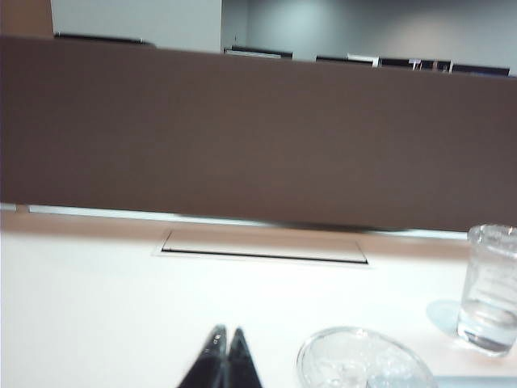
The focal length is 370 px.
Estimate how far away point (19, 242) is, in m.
0.650
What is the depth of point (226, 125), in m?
0.702
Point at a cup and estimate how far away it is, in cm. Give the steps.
Position in the image: (487, 319)
Opposite edges: (487, 225), (487, 353)
Span in pixels = 353 − 225 = 128 px
True span ≈ 16.4 cm
Depth = focal length × true span / span in pixels = 370 × 16.4 / 128 = 47.4 cm
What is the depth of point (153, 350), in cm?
43.0
